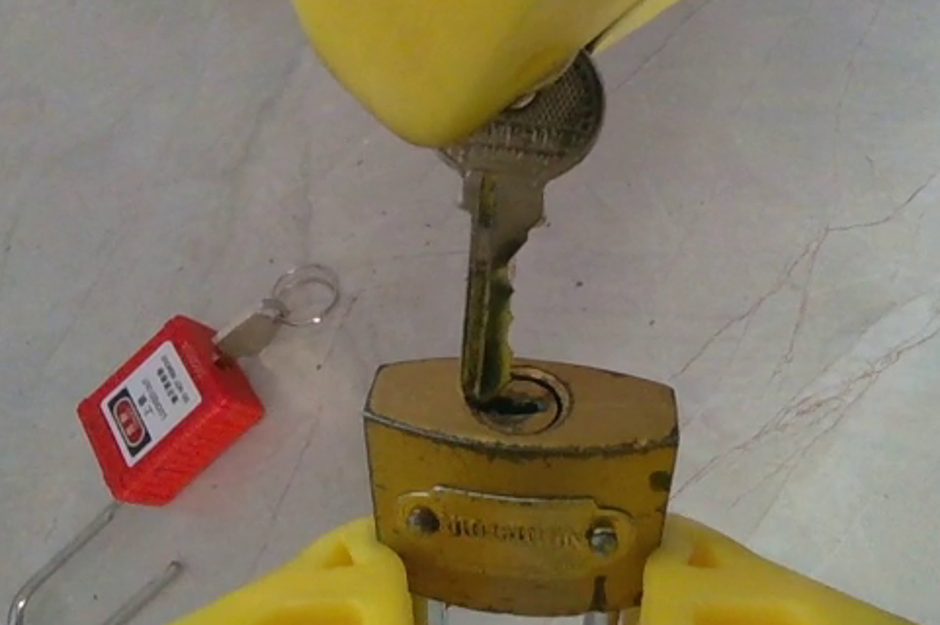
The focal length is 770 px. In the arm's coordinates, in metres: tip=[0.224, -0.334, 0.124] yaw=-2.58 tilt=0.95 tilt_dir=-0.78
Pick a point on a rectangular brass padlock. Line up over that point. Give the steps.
Rectangular brass padlock: pixel (534, 514)
Where the gripper would land: (527, 572)
Gap right in the image ~ 0.009 m
Gap up in the image ~ 0.003 m
Image right, in the arm's axes = (cos(yaw), sin(yaw)) = (cos(-2.58), sin(-2.58)) = (-0.846, -0.533)
Image up, in the arm's axes = (-sin(yaw), cos(yaw)) = (0.533, -0.846)
Move = gap right * image right + gap up * image up = 0.009 * (-0.846, -0.533) + 0.003 * (0.533, -0.846) = (-0.006, -0.007) m
Goal = tip + move = (0.224, -0.334) + (-0.006, -0.007) = (0.218, -0.341) m
Distance to move = sqrt((-0.006)**2 + (-0.007)**2) = 0.009 m
Lined up before moving (within 0.02 m)? 0.009 < 0.02, so yes
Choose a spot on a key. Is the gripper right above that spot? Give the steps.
Key: pixel (542, 137)
Where the gripper would land: (527, 572)
Gap right in the image ~ 0.016 m
Gap up in the image ~ 0.030 m
Image right, in the arm's axes = (cos(yaw), sin(yaw)) = (cos(-2.58), sin(-2.58)) = (-0.846, -0.533)
Image up, in the arm's axes = (-sin(yaw), cos(yaw)) = (0.533, -0.846)
Move = gap right * image right + gap up * image up = 0.016 * (-0.846, -0.533) + 0.030 * (0.533, -0.846) = (0.002, -0.034) m
Goal = tip + move = (0.224, -0.334) + (0.002, -0.034) = (0.226, -0.368) m
Distance to move = sqrt(0.002**2 + (-0.034)**2) = 0.034 m
Lined up (within 0.02 m)? 0.034 >= 0.02, so no
